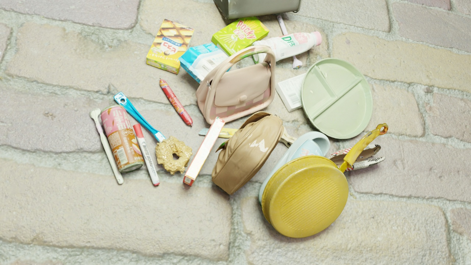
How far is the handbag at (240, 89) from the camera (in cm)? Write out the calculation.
Endpoints: (196, 100), (274, 71)
True size ≈ 19.4 cm
Size in the image = √((274 − 196)² + (100 − 71)²) = 83 px
Focal length ≈ 340 px
Depth = focal length × true size / size in the image = 340 × 19.4 / 83 = 79.5 cm
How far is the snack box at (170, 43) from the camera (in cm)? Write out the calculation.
Endpoints: (177, 23), (160, 69)
True size ≈ 13.1 cm
Size in the image = √((177 − 160)² + (69 − 23)²) = 49 px
Depth = focal length × true size / size in the image = 340 × 13.1 / 49 = 90.9 cm
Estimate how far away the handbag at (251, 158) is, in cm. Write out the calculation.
Endpoints: (214, 183), (279, 117)
True size ≈ 20.2 cm
Size in the image = √((279 − 214)² + (183 − 117)²) = 93 px
Depth = focal length × true size / size in the image = 340 × 20.2 / 93 = 73.8 cm
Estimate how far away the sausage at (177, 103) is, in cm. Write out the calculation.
Endpoints: (159, 80), (191, 126)
True size ≈ 14.2 cm
Size in the image = √((191 − 159)² + (126 − 80)²) = 56 px
Depth = focal length × true size / size in the image = 340 × 14.2 / 56 = 86.2 cm
